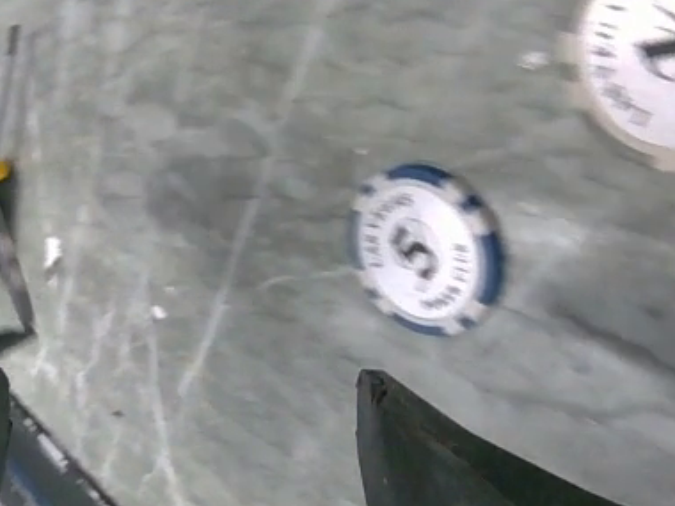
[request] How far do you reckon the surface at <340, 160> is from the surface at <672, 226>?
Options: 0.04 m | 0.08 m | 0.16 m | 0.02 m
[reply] 0.08 m
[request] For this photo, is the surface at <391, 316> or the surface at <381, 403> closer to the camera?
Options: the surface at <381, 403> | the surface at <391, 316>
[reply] the surface at <381, 403>
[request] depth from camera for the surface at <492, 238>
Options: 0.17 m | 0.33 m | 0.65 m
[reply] 0.17 m
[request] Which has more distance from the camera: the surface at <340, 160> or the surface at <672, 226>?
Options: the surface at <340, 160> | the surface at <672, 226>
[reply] the surface at <340, 160>
